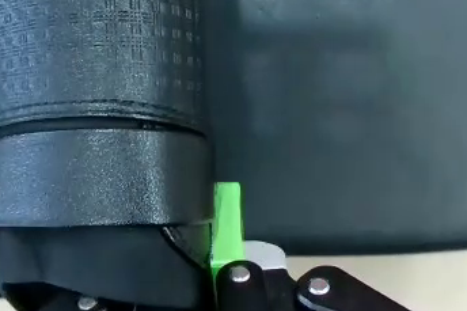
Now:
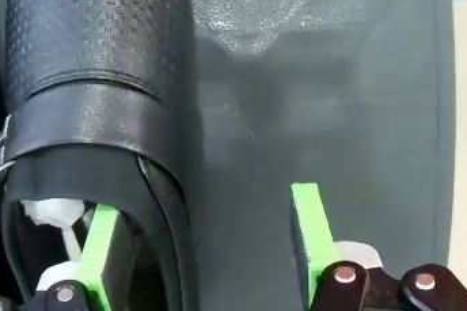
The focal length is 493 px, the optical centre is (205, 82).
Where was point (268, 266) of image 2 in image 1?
[328, 157]
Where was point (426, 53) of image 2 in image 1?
out of view
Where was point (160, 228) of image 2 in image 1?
moved
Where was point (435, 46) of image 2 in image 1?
out of view
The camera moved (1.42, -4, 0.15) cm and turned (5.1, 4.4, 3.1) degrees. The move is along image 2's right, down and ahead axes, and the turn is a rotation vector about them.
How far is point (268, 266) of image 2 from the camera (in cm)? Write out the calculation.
In image 1: (328, 157)
Lens distortion: too large to triangulate
Depth by eye ≈ 25.0 cm
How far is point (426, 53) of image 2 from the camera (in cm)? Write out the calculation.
In image 1: out of view, so can't triangulate
Depth by eye ≈ 23.0 cm
